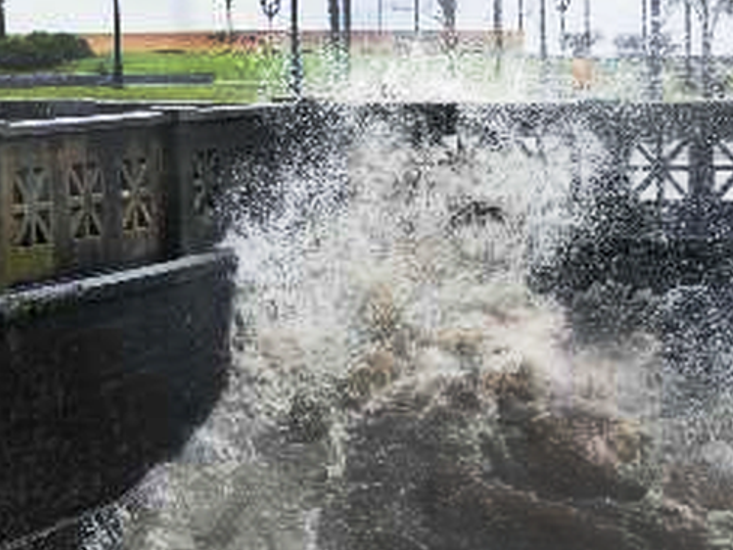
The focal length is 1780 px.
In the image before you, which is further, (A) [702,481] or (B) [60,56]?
(B) [60,56]

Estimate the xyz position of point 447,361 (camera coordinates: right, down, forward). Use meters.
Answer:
(0.70, 0.75, 15.28)

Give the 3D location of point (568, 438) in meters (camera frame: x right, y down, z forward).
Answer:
(1.67, 1.35, 14.68)

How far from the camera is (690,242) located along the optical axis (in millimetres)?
14930

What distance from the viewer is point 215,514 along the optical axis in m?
13.1

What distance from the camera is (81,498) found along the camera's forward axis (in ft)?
39.7

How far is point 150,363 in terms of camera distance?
1289 cm

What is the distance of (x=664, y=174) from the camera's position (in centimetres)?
1496

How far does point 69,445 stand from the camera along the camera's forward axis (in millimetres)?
11944

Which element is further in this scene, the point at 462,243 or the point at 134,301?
the point at 462,243

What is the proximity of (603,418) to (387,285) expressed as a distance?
2.25 metres

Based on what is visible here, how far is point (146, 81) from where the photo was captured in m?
51.6

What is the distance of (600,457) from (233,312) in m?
3.23

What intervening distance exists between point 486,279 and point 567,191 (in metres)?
1.08

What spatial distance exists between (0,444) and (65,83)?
1608 inches

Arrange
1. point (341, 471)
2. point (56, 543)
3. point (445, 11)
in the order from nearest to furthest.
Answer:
point (56, 543) < point (341, 471) < point (445, 11)

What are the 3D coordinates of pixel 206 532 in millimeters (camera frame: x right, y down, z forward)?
(-1147, 1847, 12810)

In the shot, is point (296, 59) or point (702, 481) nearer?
point (702, 481)

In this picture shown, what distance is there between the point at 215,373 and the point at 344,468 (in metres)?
1.27

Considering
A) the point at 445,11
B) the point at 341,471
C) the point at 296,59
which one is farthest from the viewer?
the point at 445,11

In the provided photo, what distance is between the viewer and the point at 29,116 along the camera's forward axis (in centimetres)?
2120

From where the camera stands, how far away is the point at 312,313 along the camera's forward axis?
49.4 feet

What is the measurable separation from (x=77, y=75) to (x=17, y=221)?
140ft
